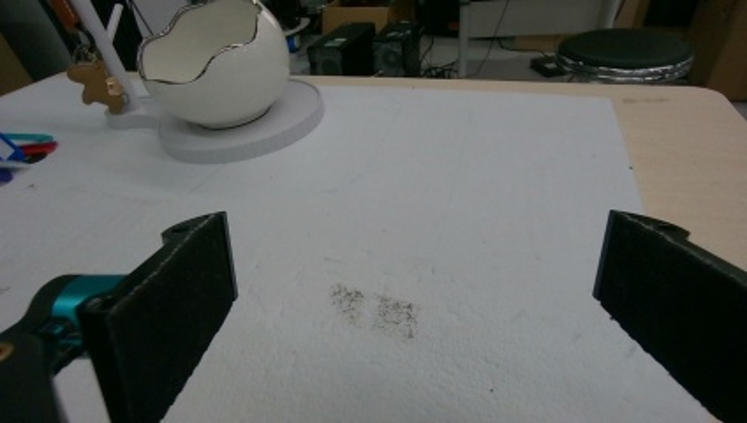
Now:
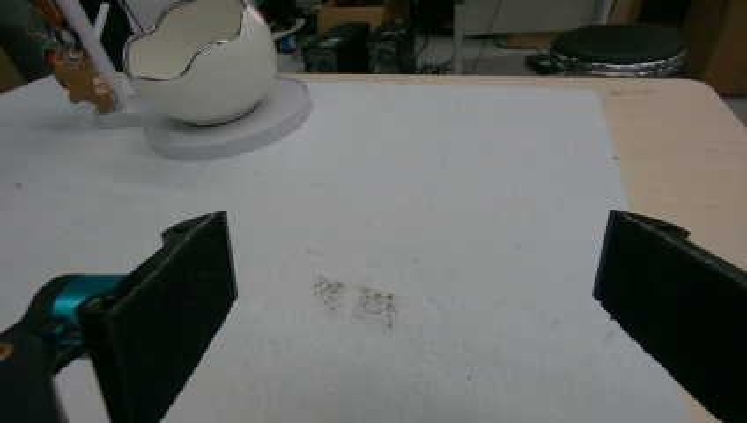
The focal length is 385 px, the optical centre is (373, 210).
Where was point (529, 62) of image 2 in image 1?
[534, 65]
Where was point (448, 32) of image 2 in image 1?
[453, 33]
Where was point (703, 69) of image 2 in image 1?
[709, 74]
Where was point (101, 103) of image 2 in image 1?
[113, 104]
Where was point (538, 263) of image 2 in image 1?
[557, 274]
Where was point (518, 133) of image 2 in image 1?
[533, 140]
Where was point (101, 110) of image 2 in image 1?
[113, 111]
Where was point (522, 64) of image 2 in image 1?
[527, 66]
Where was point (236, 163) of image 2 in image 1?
[250, 166]
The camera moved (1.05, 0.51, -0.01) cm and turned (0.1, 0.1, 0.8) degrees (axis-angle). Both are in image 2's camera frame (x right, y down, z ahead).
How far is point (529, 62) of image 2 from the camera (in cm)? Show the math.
Same point in image 1: (534, 65)
Lens distortion: small
With the camera's turn undone = (534, 65) rotated by (-0.1, -0.1, -0.8) degrees = (531, 64)
Shift in x = 531 - 529 = 2 px, too small to triangulate
Depth by eye ≈ 209.0 cm
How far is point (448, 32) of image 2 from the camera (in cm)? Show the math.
Same point in image 1: (453, 33)
Lens distortion: small
With the camera's turn undone = (453, 33) rotated by (-0.1, -0.1, -0.8) degrees = (450, 33)
Shift in x = 450 - 448 = 2 px, too small to triangulate
Depth by eye ≈ 256.0 cm
